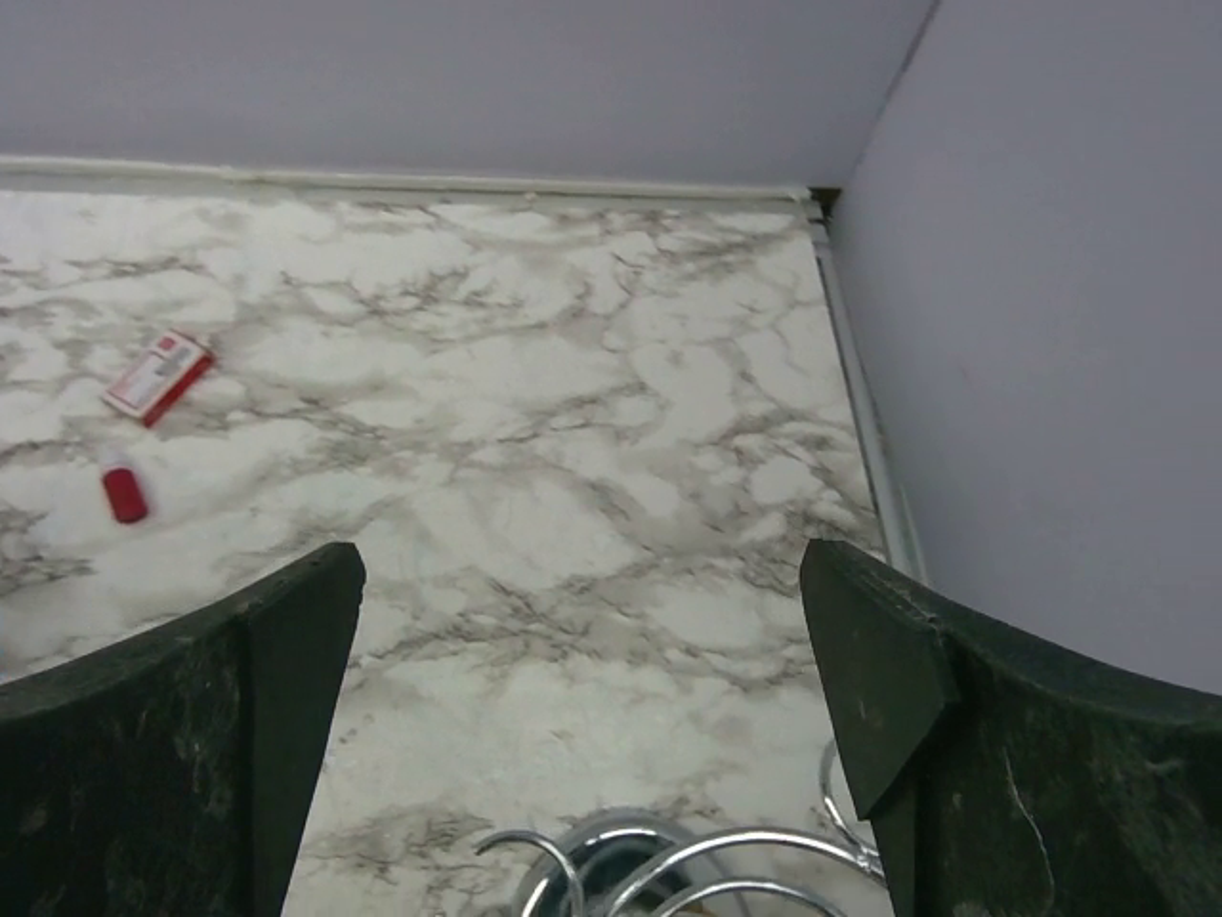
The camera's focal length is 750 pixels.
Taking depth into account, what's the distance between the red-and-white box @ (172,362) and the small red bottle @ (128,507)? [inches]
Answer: Close to 4.4 in.
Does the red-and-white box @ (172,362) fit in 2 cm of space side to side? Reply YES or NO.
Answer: NO
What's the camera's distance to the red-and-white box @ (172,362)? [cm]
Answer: Looks like 54.3 cm.
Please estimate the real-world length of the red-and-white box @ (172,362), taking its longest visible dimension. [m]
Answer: That's around 0.069 m.
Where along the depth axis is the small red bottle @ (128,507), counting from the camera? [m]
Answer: I'd estimate 0.496 m.
